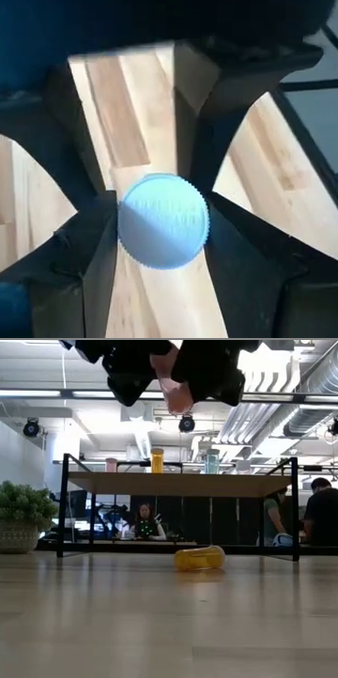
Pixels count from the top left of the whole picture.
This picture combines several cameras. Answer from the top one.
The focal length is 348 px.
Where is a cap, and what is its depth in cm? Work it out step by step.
Location: (162, 194)
Endpoints: (164, 173), (164, 269)
Apparent span = 269 - 173 = 96 px
Real span ≈ 2.5 cm
Distance = focal length * real span / apparent span = 348 * 2.5 / 96 = 9.1 cm
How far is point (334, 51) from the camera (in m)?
2.011
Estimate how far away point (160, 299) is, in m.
0.274
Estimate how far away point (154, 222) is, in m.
0.092
